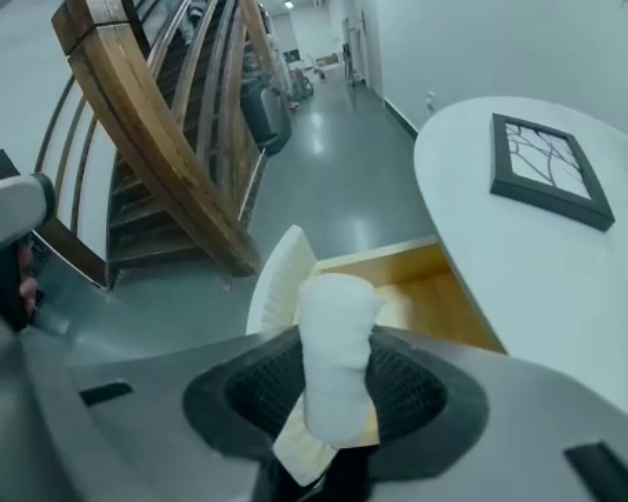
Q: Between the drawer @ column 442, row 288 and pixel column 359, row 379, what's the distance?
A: Around 28.3cm, point to point.
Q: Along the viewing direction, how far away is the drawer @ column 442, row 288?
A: Roughly 31.1cm from the viewpoint.
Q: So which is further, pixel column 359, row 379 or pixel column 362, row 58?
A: Probably pixel column 362, row 58.
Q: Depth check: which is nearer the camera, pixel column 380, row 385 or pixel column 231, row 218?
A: pixel column 380, row 385
